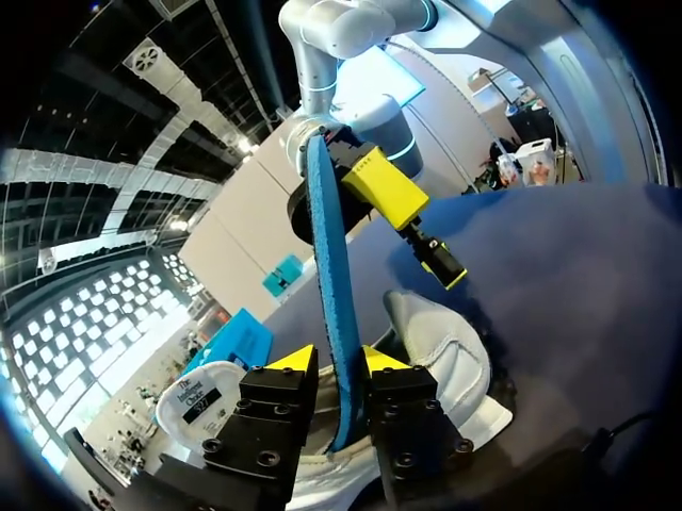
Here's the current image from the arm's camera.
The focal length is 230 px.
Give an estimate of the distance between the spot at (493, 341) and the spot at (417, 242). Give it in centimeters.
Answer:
around 11.8 cm
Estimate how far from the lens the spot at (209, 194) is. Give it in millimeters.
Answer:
around 5951 mm
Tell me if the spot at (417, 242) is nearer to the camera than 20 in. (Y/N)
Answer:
Y
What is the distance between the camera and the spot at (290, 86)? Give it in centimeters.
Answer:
around 466.9 cm
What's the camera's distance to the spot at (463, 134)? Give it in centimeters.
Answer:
around 193.6 cm
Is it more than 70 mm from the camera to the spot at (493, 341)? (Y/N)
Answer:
Y
